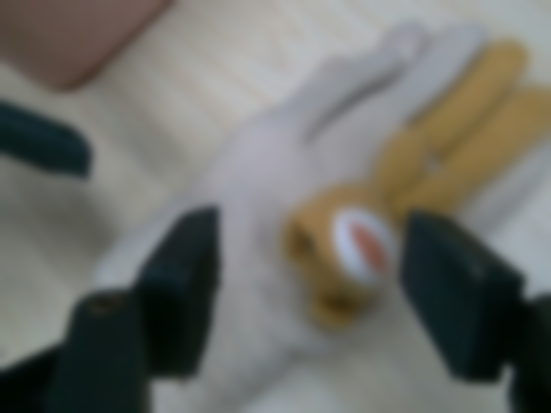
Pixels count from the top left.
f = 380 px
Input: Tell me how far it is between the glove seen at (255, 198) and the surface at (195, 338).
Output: 71 millimetres
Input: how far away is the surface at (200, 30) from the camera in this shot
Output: 220 millimetres
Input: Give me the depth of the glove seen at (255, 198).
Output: 140 millimetres
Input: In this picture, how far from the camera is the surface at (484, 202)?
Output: 160 millimetres
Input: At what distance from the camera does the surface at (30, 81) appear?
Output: 233 millimetres
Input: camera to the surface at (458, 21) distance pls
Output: 188 millimetres
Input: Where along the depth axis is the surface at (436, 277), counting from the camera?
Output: 81 millimetres
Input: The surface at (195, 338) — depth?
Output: 75 millimetres
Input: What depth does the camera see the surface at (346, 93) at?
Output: 151 millimetres
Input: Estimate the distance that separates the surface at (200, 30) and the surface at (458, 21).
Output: 141 millimetres
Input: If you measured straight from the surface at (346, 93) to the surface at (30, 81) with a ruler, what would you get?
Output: 204 millimetres
